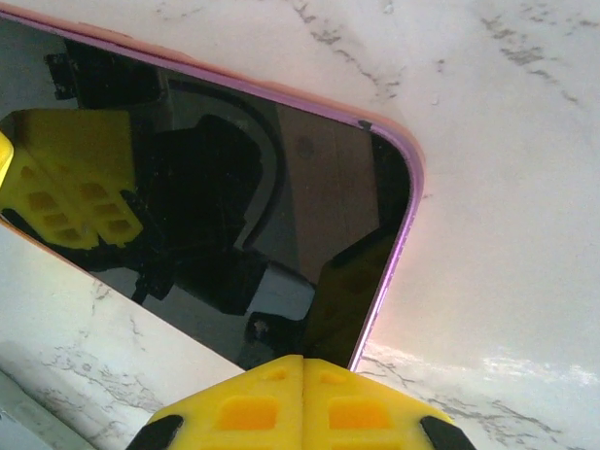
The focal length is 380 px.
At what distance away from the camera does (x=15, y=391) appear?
18.3cm

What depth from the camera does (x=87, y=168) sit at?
0.396ft

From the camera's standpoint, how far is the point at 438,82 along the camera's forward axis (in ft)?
0.265

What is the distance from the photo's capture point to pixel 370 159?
3.43 inches

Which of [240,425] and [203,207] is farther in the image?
[203,207]

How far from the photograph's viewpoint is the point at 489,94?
0.078 metres

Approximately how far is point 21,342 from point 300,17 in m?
0.188

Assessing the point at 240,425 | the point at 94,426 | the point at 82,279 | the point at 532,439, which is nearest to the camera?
the point at 240,425

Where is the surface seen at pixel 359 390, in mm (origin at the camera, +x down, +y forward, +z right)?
(32, 73, 11)

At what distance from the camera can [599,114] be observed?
71 millimetres

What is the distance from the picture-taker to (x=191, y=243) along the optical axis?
11.4cm

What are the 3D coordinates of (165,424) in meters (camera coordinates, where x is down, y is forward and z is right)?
(0.032, 0.061, -0.022)

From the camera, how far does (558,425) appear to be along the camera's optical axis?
89mm

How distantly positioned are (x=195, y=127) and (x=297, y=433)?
78mm

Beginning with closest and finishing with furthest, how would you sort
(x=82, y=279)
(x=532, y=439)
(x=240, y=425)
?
(x=240, y=425), (x=532, y=439), (x=82, y=279)

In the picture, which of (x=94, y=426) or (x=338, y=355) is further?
(x=94, y=426)

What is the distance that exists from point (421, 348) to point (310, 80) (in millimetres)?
73

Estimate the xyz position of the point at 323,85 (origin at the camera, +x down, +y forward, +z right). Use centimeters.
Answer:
(-3.3, 9.1, 0.6)

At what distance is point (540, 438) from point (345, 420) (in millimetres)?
55

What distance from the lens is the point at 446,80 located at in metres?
0.080

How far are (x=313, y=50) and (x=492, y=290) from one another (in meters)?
0.069

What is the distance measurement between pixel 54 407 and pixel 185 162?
15.4cm

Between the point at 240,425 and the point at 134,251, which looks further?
the point at 134,251
